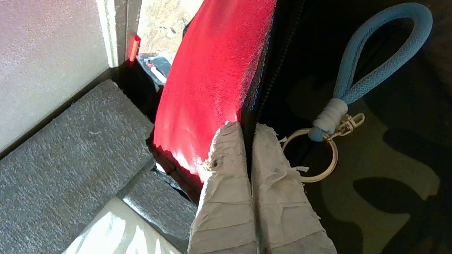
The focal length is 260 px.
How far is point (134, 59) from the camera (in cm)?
74.4
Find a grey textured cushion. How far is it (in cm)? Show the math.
Location: (34, 199)
Edge pixels: (13, 151), (77, 234)
Span in the image = sqrt((77 - 13)**2 + (234 - 151)**2) = 105 px
Physical span ~ 26.2 cm
Distance = focal length * physical span / span in the image = 260 * 26.2 / 105 = 64.9 cm
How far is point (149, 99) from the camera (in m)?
0.803
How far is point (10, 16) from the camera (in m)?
0.266
